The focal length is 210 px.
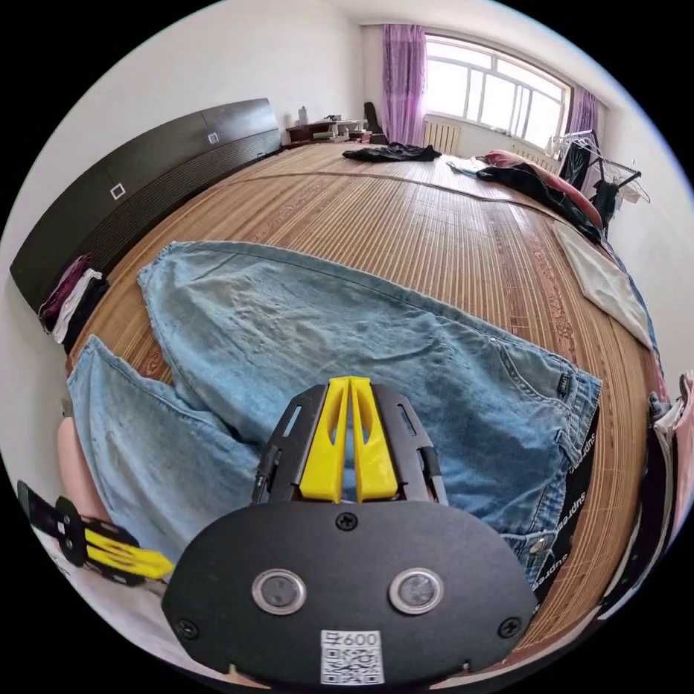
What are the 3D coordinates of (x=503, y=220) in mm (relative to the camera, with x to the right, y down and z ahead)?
(550, -456, 551)

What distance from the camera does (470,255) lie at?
17.73 inches

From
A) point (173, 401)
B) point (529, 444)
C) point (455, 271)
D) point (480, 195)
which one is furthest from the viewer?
point (480, 195)

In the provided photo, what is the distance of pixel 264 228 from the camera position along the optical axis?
57.8 centimetres

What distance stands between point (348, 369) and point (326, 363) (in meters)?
0.035

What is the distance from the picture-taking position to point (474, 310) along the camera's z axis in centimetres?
36.2

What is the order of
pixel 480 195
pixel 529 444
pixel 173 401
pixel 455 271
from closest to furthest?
pixel 529 444 < pixel 173 401 < pixel 455 271 < pixel 480 195

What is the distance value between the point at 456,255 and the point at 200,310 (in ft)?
1.999

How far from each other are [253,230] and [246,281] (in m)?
0.280

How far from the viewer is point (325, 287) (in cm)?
41.1

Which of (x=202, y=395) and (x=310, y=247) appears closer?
(x=202, y=395)

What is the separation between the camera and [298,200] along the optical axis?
675mm

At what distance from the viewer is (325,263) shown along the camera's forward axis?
1.476ft

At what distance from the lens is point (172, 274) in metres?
0.506

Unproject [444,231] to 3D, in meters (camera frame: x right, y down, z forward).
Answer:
(0.273, -0.326, 0.510)

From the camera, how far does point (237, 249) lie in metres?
0.506

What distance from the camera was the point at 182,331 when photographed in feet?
1.210

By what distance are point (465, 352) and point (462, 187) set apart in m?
0.938

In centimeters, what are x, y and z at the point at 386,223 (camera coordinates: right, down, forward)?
(11.1, -34.9, 53.8)

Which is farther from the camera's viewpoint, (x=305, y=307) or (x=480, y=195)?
(x=480, y=195)

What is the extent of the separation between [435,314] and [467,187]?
35.64 inches

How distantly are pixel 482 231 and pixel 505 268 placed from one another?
18.4 cm

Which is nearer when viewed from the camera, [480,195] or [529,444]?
[529,444]
